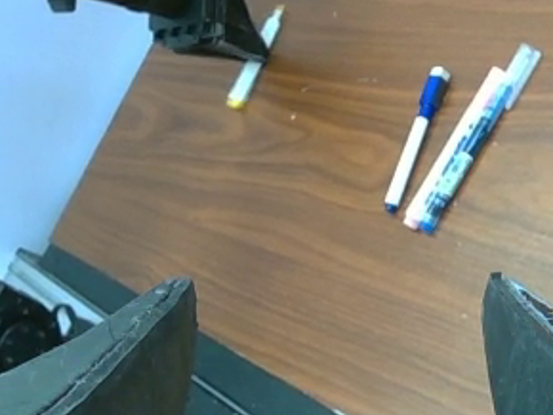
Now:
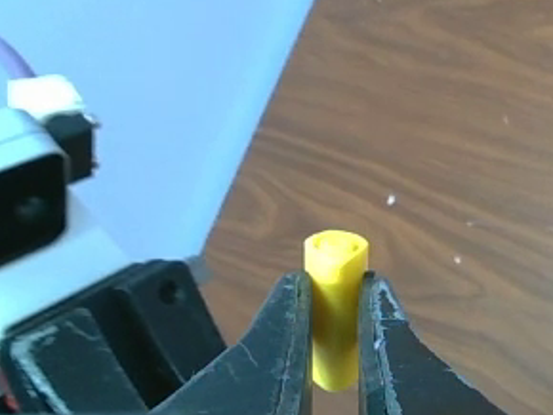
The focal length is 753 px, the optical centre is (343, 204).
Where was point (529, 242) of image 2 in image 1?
[344, 93]
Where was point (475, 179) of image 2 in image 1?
[310, 59]
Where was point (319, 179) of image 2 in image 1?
[193, 84]
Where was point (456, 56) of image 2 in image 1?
out of view
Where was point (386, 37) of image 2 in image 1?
out of view
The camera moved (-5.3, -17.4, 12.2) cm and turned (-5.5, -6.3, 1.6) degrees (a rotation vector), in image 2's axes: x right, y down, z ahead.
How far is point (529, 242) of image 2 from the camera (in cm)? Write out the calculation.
In image 1: (344, 93)
Lens distortion: small
Without the rotation = (344, 93) rotated by (5.5, 6.3, -1.6) degrees = (424, 16)
Parallax in y = 16 - 242 = -226 px
Pixels from centre = 16 - 204 = -188 px
Depth = (focal length * move down - pixels from centre * move ahead) / parallax = (753 * (-17.4) - (-188) * 12.2) / (-226) = (-13102.2 - (-2293.6)) / (-226) = -10808.6 / (-226) = 47.8 cm
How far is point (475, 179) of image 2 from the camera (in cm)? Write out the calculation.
In image 1: (310, 59)
Lens distortion: small
Without the rotation = (310, 59) rotated by (5.5, 6.3, -1.6) degrees = (388, -18)
Parallax in y = -18 - 179 = -197 px
Pixels from centre = -18 - 204 = -222 px
Depth = (focal length * move down - pixels from centre * move ahead) / parallax = (753 * (-17.4) - (-222) * 12.2) / (-197) = (-13102.2 - (-2708.4)) / (-197) = -10393.8 / (-197) = 52.8 cm
